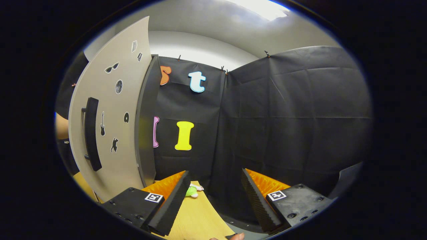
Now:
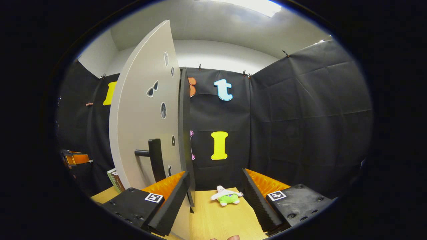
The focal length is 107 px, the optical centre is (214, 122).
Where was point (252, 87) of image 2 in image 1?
[227, 83]
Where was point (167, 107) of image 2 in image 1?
[124, 85]
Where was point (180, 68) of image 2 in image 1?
[152, 56]
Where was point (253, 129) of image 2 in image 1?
[220, 124]
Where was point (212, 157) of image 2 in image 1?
[176, 147]
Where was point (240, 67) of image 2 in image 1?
[219, 63]
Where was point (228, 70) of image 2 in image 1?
[206, 64]
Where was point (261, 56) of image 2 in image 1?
[243, 54]
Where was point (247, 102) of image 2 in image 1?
[218, 96]
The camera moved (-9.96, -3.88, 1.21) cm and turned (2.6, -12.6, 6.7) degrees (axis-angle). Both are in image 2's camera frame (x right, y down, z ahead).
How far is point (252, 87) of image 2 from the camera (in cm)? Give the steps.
In image 1: (227, 83)
Lens distortion: too large to triangulate
Depth ≈ 114.0 cm
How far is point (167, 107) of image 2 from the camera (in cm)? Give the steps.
In image 1: (124, 85)
Lens distortion: too large to triangulate
Depth ≈ 29.7 cm
